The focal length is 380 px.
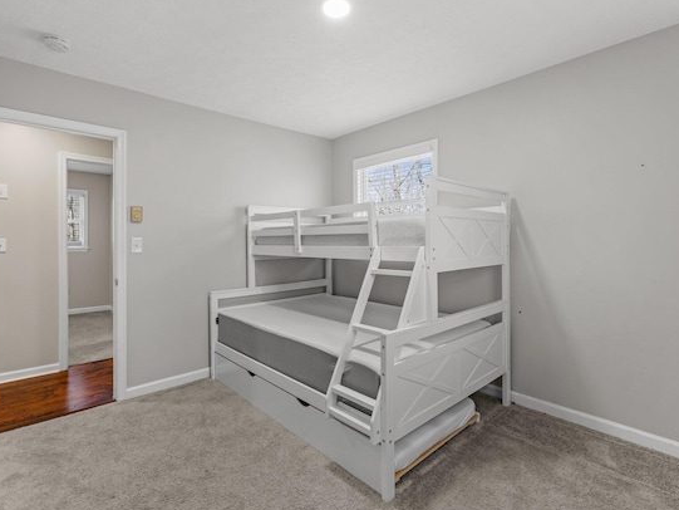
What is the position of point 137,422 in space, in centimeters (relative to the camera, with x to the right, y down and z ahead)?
(-133, 110, 245)

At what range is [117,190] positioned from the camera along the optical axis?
2768mm

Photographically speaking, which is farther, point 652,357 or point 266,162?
point 266,162

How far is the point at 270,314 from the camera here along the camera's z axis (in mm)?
3053

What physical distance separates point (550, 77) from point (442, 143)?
86 centimetres

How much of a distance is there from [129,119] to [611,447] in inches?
151

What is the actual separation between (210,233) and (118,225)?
713 millimetres

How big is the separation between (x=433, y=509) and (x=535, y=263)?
1730 mm

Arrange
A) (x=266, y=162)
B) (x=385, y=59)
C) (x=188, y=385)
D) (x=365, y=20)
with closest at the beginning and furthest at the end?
(x=365, y=20) → (x=385, y=59) → (x=188, y=385) → (x=266, y=162)

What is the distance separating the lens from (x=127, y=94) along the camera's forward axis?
2.78 metres

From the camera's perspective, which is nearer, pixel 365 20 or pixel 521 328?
pixel 365 20

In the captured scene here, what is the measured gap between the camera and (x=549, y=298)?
2635 mm

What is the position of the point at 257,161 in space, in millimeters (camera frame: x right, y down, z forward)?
(-782, -891, 3574)

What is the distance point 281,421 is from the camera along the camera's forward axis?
2.44 meters

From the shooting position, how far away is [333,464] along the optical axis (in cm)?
203

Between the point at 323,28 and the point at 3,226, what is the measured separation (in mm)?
3130

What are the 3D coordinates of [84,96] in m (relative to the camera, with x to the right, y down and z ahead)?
(-1.80, -1.12, 2.59)

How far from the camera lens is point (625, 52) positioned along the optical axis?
2283 mm

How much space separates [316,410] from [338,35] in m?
2.11

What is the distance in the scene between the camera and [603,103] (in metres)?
2.37

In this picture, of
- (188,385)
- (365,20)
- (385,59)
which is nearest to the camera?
(365,20)

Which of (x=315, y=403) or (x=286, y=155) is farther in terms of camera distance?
(x=286, y=155)

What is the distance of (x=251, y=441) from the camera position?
88.1 inches
